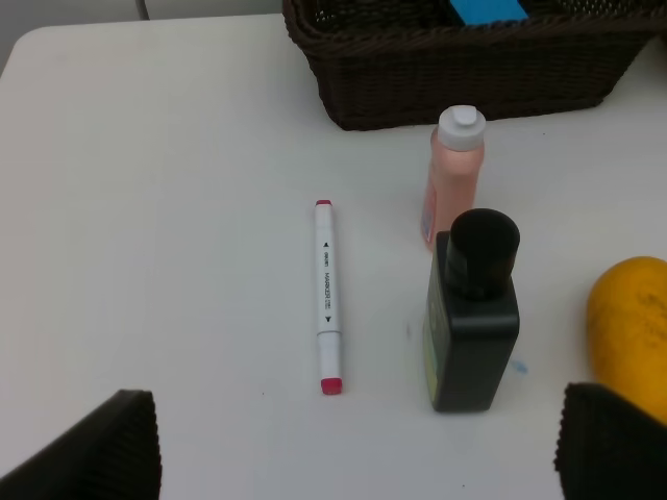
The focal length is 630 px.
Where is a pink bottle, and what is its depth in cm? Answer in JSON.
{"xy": [453, 172], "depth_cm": 38.7}
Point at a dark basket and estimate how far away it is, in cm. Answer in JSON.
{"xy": [469, 73], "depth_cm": 48.1}
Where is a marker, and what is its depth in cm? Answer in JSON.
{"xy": [325, 298], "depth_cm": 41.4}
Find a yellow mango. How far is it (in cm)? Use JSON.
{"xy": [632, 317], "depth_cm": 35.6}
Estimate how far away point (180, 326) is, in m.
0.42
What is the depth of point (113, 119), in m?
0.55
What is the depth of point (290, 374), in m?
0.40
